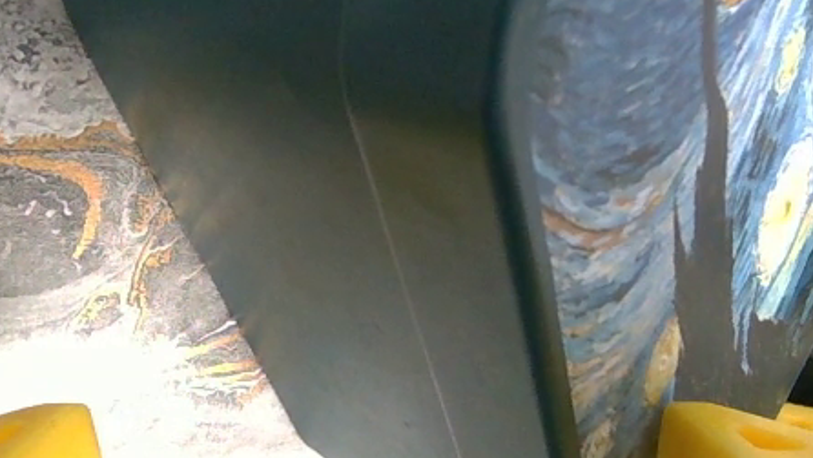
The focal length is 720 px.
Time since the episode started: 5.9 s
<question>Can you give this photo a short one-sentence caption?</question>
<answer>A large dark, smooth object with a thin pale line down it fills the middle of a gripper camera's view.</answer>
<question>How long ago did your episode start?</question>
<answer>5.9 seconds ago</answer>
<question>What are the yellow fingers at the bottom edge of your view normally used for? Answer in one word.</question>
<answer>Gripping</answer>
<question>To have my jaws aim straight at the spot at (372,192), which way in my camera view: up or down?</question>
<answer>up</answer>
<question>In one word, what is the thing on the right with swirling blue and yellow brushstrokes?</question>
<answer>Painting</answer>
